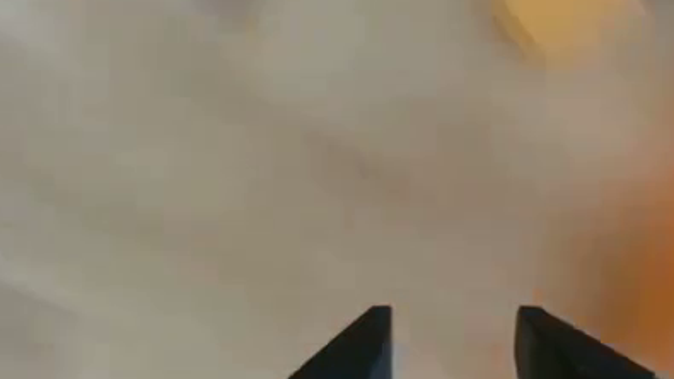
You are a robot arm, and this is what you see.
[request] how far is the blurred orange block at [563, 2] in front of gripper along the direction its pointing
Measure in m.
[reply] Roughly 0.096 meters ahead of the tips.
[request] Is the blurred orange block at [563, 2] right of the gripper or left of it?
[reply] For the blurred orange block at [563, 2], it's right.
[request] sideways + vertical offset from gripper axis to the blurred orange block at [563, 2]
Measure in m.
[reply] It's 0.038 meters right and 0.065 meters up in the gripper's frame.
